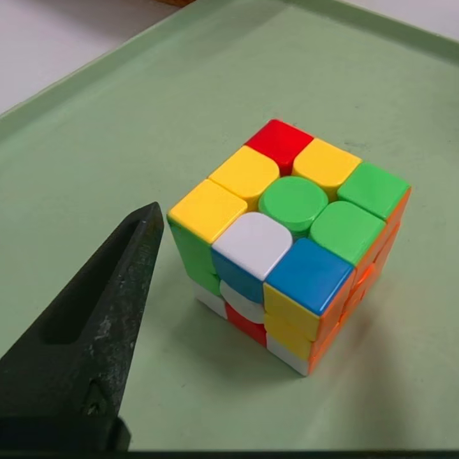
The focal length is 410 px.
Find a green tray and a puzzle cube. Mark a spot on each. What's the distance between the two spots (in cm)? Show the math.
Green tray: pixel (3, 192), depth: about 19.6 cm
Puzzle cube: pixel (289, 245), depth: about 11.5 cm
Offset in the image plane: about 13.7 cm
Depth offset = 19.6 - 11.5 = 8.1 cm
Total distance = sqrt(offset in the image plane^2 + depth offset^2) = sqrt(13.7^2 + 8.1^2) = 15.9 cm
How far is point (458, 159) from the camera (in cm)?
21.3
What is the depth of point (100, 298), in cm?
8.4
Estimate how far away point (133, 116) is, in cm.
23.0
